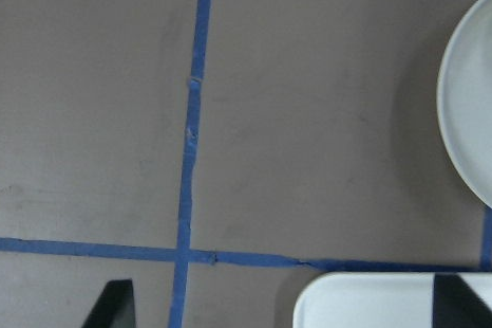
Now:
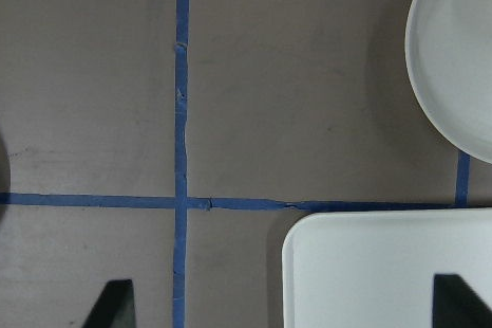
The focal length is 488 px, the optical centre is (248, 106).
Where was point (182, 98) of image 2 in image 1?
[192, 138]
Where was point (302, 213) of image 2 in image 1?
[316, 272]
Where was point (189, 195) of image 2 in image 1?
[192, 247]
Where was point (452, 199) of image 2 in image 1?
[476, 262]
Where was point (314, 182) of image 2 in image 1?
[331, 238]
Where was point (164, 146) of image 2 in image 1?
[168, 190]
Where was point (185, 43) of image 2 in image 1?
[200, 79]
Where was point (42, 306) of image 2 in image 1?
out of view
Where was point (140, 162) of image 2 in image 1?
[140, 207]
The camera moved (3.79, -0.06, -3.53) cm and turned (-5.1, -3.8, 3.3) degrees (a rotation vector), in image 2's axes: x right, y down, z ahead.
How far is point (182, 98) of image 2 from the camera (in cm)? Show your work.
In image 1: (192, 138)
Lens distortion: small
Corrected for the turn = (192, 138) rotated by (5.1, 3.8, -3.3) degrees = (225, 97)
Disparity in x = 225 - 182 = 43 px
Pixels from centre = 225 - 248 = -23 px
Depth = (focal length * move right - pixels from centre * move ahead) / disparity = (488 * 3.79 - (-23) * (-3.53)) / 43 = (1849.52 - 81.19) / 43 = 1768.33 / 43 = 41.1 cm
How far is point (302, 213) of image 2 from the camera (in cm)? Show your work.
In image 1: (316, 272)
Lens distortion: small
Corrected for the turn = (316, 272) rotated by (5.1, 3.8, -3.3) degrees = (355, 222)
Disparity in x = 355 - 302 = 53 px
Pixels from centre = 355 - 248 = 107 px
Depth = (focal length * move right - pixels from centre * move ahead) / disparity = (488 * 3.79 - 107 * (-3.53)) / 53 = (1849.52 - (-377.71)) / 53 = 2227.23 / 53 = 42.0 cm
